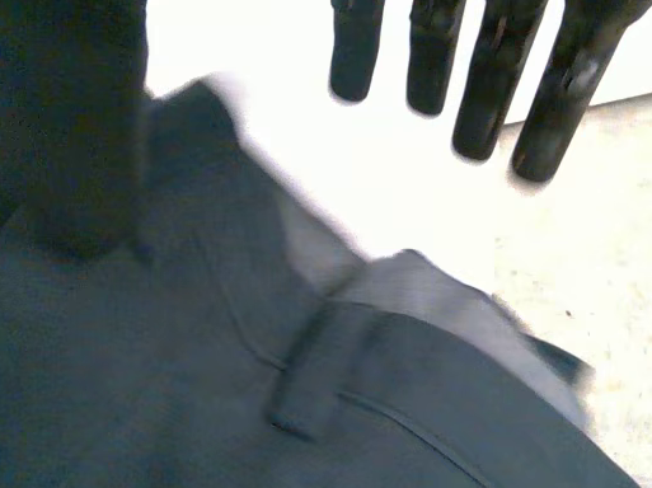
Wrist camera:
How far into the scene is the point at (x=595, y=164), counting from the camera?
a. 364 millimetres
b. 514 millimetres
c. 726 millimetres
c
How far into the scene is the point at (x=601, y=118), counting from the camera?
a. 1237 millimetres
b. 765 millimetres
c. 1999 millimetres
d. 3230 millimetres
b
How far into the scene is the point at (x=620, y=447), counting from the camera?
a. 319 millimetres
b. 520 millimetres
b
